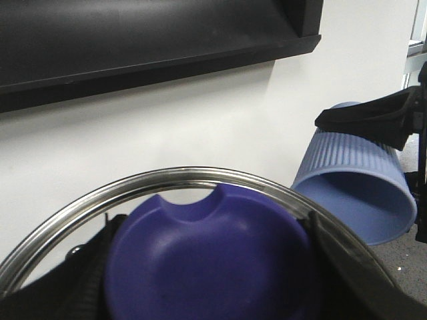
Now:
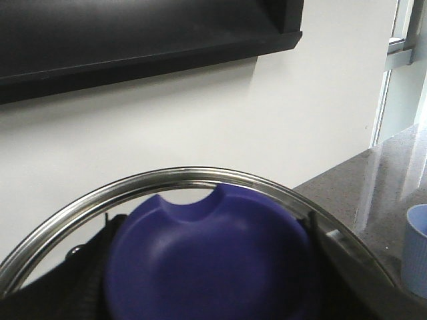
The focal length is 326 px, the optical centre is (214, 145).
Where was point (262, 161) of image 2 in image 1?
[278, 164]
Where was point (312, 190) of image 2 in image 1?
hidden
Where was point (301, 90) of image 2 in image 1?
[319, 93]
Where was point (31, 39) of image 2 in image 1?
[55, 44]
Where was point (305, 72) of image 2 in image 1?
[323, 75]
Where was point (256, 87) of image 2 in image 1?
[273, 90]
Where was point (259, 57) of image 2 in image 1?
[276, 61]
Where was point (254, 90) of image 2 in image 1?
[271, 93]
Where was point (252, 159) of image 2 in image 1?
[268, 162]
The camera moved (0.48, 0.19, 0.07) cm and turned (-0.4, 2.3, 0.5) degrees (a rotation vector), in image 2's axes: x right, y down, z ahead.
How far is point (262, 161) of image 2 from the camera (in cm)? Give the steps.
Same point in image 1: (278, 164)
Lens distortion: small
With the camera's turn undone = (278, 164) rotated by (0.4, -2.3, -0.5) degrees = (265, 161)
Parallax in x = 265 − 262 = 3 px, too small to triangulate
Depth by eye ≈ 59.2 cm
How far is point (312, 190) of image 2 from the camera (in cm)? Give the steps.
Same point in image 1: hidden, so can't triangulate
Depth by eye ≈ 66.5 cm
